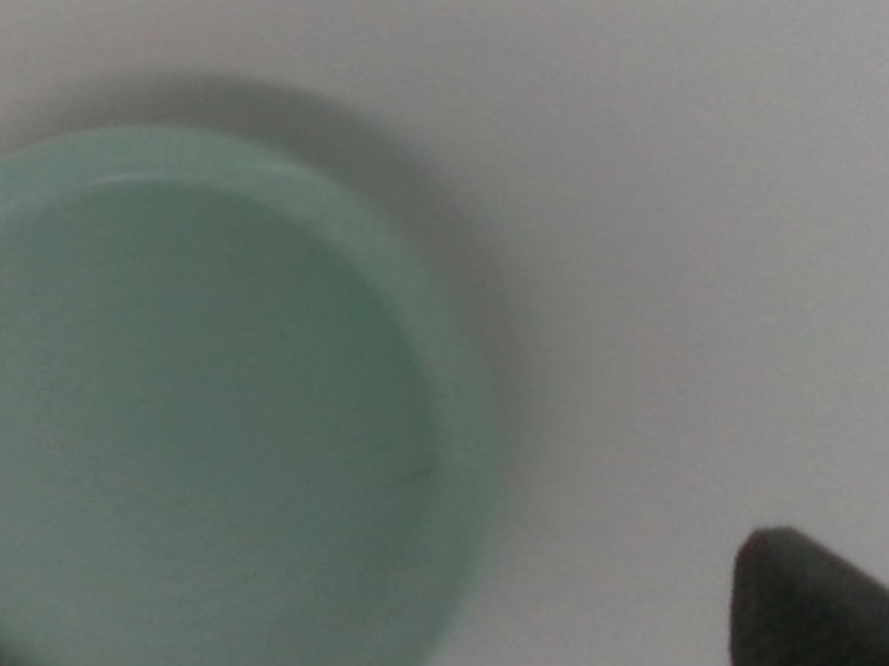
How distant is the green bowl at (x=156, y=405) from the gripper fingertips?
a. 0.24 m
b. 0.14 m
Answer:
a. 0.24 m
